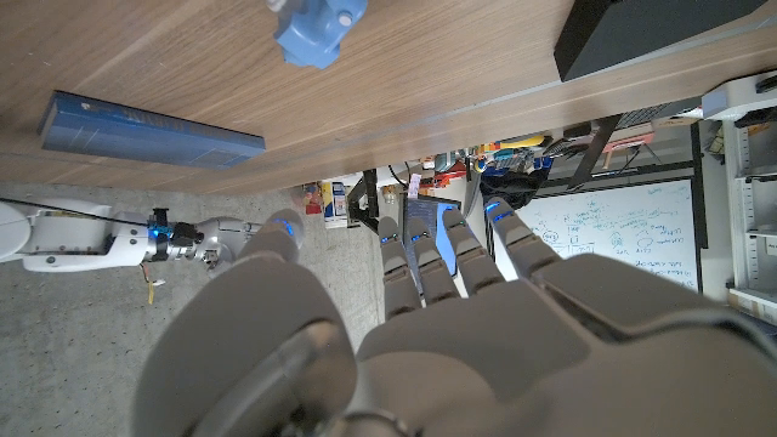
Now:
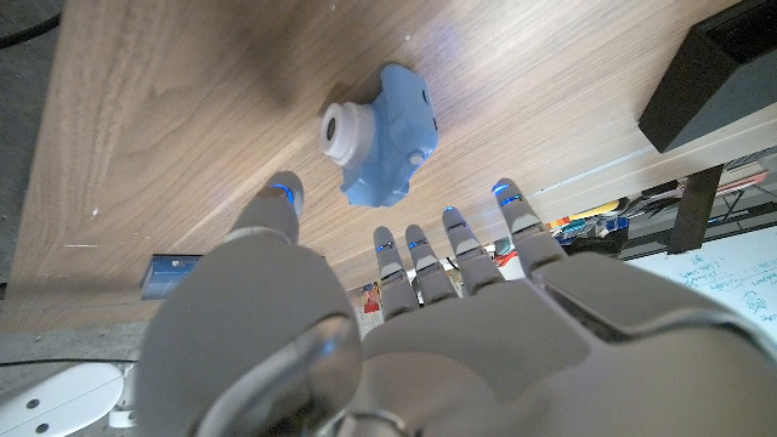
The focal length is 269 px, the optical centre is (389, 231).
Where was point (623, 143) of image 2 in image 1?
[545, 69]
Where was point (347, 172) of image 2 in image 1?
[282, 22]
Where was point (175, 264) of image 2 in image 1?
[85, 107]
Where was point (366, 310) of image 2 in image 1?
[307, 211]
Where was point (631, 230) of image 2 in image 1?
[553, 172]
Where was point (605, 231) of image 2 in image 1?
[531, 168]
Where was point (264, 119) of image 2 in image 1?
out of view
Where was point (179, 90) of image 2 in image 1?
out of view
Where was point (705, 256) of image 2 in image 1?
[597, 202]
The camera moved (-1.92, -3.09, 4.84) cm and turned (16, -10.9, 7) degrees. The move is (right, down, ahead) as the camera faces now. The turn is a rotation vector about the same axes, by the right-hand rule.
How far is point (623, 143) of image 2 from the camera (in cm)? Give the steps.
Match in image 1: (545, 69)
Lens distortion: small, but non-square pixels can throw off triangulation
Depth by eye: about 32.0 cm
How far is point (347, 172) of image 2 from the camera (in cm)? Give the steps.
Match in image 1: (282, 22)
Lens distortion: small, but non-square pixels can throw off triangulation
Depth by eye: about 16.3 cm
